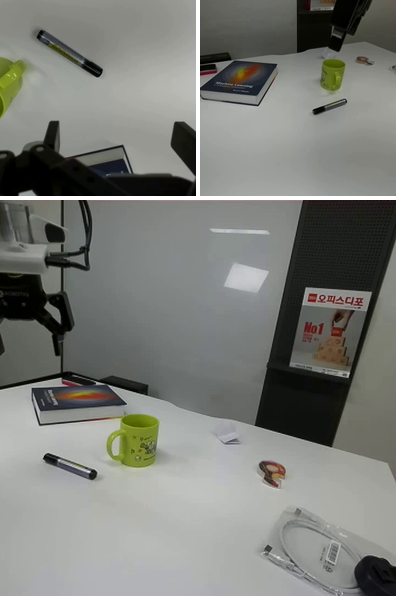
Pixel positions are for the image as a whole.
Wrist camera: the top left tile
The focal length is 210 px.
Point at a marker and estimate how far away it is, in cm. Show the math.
Position in the image: (69, 53)
Edge pixels: (38, 33), (101, 74)
Size in pixels = sqrt((101 - 38)**2 + (74 - 33)**2) = 75 px
Real size ~ 12.8 cm
Distance = focal length * real size / size in pixels = 210 * 12.8 / 75 = 35.8 cm
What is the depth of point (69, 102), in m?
0.429
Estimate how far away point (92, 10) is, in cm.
33.5
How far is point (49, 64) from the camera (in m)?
0.388
